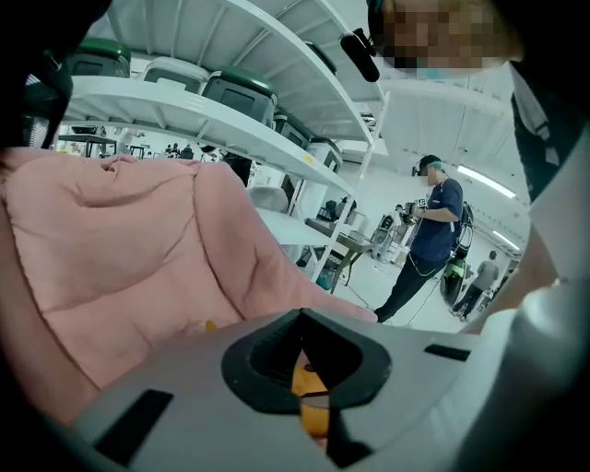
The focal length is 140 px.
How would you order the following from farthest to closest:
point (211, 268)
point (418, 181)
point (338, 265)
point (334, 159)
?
point (418, 181)
point (338, 265)
point (334, 159)
point (211, 268)

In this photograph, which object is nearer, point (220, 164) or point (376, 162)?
point (220, 164)

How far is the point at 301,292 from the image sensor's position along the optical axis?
365 mm

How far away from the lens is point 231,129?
36.7 centimetres

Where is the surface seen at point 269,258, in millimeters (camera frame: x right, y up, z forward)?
(-74, -57, 376)

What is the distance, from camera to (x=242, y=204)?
35.7cm

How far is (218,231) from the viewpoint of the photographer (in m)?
0.320

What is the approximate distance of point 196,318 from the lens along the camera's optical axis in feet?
0.801

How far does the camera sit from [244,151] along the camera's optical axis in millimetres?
818

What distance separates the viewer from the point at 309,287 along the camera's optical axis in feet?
1.259

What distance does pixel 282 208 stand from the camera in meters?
1.407

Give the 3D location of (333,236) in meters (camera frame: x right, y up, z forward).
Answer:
(0.300, 0.011, 1.109)

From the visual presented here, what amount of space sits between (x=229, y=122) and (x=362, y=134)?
88.4 cm

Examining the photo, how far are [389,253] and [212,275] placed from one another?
4.542m

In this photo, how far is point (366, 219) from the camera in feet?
13.895

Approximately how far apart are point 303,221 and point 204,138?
1066 millimetres

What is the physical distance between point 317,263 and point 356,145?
3.787m

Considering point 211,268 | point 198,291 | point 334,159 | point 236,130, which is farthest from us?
point 334,159

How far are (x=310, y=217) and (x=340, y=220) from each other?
451 millimetres

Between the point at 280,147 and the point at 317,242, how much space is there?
0.679 m

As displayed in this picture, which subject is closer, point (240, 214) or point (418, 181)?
point (240, 214)

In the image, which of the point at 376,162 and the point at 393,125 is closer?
the point at 393,125

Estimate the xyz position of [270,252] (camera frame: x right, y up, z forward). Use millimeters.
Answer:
(-72, -40, 382)
